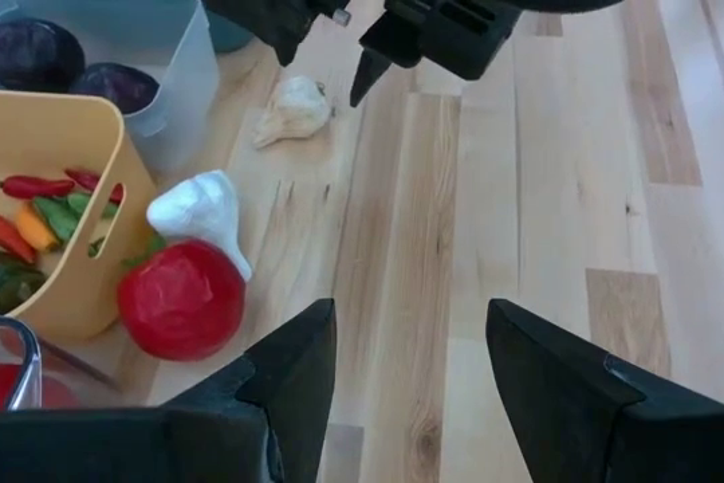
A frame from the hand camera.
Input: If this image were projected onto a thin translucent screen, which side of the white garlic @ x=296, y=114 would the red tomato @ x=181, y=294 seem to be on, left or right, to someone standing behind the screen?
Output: right
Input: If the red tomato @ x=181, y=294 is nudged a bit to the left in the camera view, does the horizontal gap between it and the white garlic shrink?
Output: no
